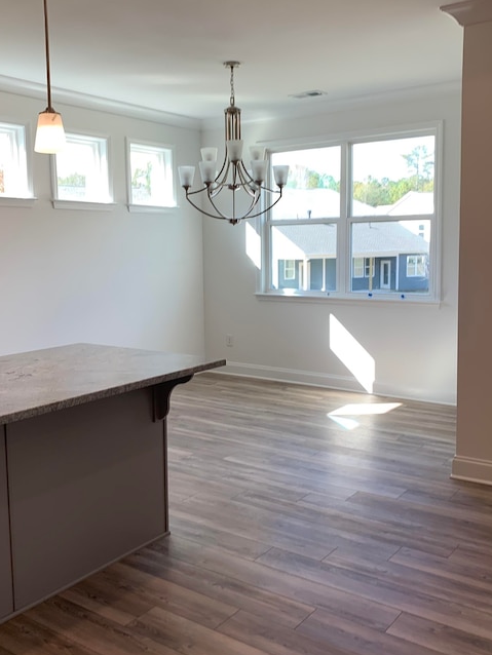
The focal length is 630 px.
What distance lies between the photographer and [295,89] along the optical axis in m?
5.21

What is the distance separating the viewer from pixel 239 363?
6715 mm

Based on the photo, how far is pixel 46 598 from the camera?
252cm

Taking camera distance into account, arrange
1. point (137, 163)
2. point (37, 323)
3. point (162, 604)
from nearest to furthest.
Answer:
point (162, 604) < point (37, 323) < point (137, 163)

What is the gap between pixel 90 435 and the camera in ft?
8.80

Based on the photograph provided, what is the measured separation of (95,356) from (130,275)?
3042 mm

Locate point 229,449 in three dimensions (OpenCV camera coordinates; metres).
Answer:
(-0.11, 0.83, 4.32)

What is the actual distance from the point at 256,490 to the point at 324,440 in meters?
1.02

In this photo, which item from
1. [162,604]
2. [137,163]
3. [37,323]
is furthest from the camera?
[137,163]

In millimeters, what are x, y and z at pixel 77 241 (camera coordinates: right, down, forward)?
(-1442, -735, 5290)

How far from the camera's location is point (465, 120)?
3440 millimetres

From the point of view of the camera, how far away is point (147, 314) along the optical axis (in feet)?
20.0

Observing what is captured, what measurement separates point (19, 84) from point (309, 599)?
409 cm

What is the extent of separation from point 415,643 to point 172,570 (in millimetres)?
1038

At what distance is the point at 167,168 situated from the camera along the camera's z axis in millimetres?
6269

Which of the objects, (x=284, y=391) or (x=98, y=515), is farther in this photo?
(x=284, y=391)

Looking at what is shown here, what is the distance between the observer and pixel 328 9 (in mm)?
3359

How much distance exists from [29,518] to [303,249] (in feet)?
14.0

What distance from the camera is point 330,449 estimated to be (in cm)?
432

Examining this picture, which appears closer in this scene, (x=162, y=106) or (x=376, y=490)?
(x=376, y=490)

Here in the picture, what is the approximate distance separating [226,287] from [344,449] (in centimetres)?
280

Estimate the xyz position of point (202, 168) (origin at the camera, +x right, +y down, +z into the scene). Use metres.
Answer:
(-0.31, -1.14, 4.44)

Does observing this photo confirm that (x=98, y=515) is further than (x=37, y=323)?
No
